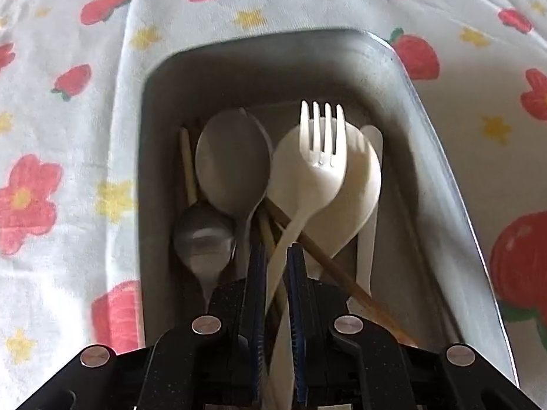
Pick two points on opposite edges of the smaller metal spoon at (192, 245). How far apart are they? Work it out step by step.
Real size ≈ 2.7 cm
Edges: (173, 235), (227, 265)
Apparent size = √((227 − 173)² + (265 − 235)²) = 62 px
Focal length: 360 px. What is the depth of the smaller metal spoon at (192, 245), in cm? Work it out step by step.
Depth = focal length × real size ÷ apparent size = 360 × 2.7 ÷ 62 = 15.7 cm
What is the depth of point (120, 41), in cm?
25.5
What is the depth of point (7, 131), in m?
0.217
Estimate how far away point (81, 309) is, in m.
0.155
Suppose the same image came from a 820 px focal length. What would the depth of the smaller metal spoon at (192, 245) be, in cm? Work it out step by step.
Depth = focal length × real size ÷ apparent size = 820 × 2.7 ÷ 62 = 35.7 cm
